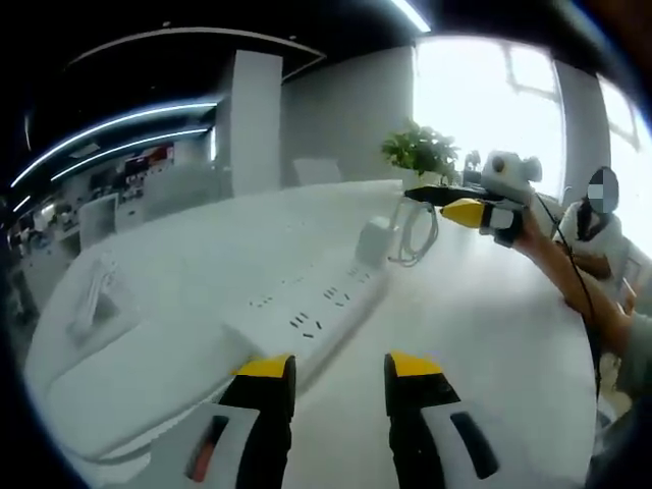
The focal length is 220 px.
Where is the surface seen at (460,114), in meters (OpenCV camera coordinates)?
(1.307, -1.426, 1.592)

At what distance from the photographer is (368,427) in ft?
0.345

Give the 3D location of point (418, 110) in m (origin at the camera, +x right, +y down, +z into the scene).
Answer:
(0.942, -1.595, 1.894)

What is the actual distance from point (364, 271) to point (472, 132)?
2.289 metres

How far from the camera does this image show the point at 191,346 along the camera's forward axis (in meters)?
0.144

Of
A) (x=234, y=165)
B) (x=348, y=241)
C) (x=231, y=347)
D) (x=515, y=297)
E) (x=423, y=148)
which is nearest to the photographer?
(x=231, y=347)

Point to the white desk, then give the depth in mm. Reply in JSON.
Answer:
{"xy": [489, 336], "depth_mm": 170}

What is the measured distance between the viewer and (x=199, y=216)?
446 mm

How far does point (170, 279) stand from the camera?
0.715 ft

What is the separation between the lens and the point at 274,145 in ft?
8.036

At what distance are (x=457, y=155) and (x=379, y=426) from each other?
1.040 metres

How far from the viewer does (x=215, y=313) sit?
18.5 cm

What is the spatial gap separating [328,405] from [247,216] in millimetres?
423

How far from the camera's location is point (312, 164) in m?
1.372

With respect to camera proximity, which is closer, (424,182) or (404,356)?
(404,356)

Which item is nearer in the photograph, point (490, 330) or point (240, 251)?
point (490, 330)

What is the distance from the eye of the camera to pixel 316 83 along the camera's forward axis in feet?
8.341

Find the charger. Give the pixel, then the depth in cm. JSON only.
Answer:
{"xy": [376, 242], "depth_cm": 23.8}

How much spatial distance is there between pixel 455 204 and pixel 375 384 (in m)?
0.168
